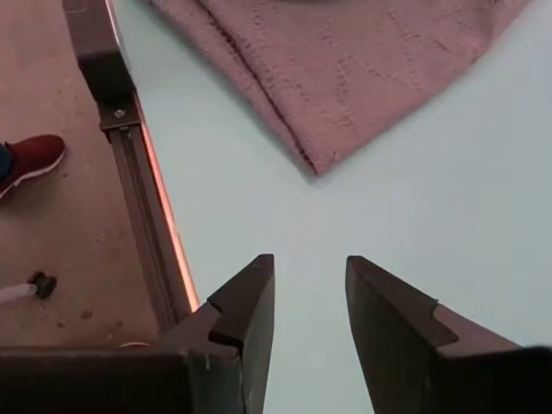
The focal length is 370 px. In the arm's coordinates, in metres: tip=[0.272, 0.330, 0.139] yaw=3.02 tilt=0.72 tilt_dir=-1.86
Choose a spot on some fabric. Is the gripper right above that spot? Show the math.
Fabric: pixel (333, 61)
Where the gripper would land: (255, 309)
Error right in the picture ≈ 0.058 m
Error up in the picture ≈ 0.192 m
Picture right, in the arm's axes = (cos(yaw), sin(yaw)) = (cos(3.02), sin(3.02)) = (-0.993, 0.121)
Picture up, in the arm's axes = (-sin(yaw), cos(yaw)) = (-0.121, -0.993)
Move = error right × picture right + error up × picture up = 0.058 × (-0.993, 0.121) + 0.192 × (-0.121, -0.993) = (-0.081, -0.184) m
Goal = tip + move = (0.272, 0.330) + (-0.081, -0.184) = (0.191, 0.146) m
Distance to move = √((-0.081)² + (-0.184)²) = 0.201 m
Lined up (within 0.02 m)? 0.201 ≥ 0.02, so no
